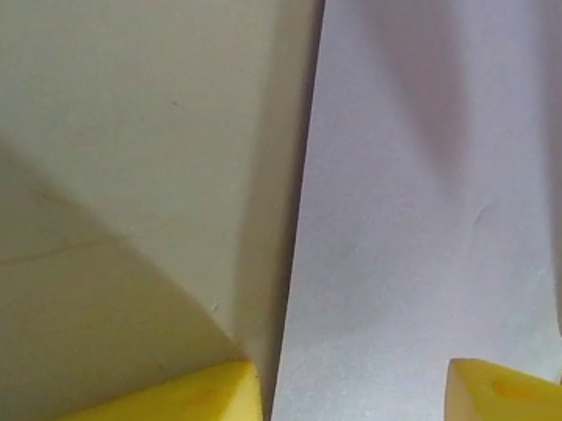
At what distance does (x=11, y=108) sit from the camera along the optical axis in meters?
0.063

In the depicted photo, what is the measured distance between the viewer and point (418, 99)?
0.300 ft

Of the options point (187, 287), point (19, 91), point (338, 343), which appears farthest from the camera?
point (338, 343)

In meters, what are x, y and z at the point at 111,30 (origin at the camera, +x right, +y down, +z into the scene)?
(-0.018, -0.019, 0.065)

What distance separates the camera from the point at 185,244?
0.080m

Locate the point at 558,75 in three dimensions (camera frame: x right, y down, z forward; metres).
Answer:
(0.051, -0.025, 0.107)

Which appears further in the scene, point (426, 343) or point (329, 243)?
point (426, 343)

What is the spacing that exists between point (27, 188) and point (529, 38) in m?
0.080

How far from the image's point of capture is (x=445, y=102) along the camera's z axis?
95 mm

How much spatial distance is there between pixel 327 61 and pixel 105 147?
0.030m

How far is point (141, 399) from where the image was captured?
0.081 m

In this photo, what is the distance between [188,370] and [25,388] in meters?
0.021

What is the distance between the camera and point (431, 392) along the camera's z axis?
125 millimetres

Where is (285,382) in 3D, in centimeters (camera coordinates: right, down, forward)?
(0.1, 2.7, 10.0)

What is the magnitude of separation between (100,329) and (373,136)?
0.045m

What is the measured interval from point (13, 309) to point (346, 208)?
0.046 metres

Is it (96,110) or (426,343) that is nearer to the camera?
(96,110)

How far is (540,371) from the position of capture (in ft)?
0.488

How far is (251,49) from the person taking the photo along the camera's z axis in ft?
0.241

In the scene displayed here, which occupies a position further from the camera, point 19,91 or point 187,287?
point 187,287

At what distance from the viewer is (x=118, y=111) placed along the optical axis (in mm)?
69

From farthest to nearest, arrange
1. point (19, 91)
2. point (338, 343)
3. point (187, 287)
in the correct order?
point (338, 343), point (187, 287), point (19, 91)
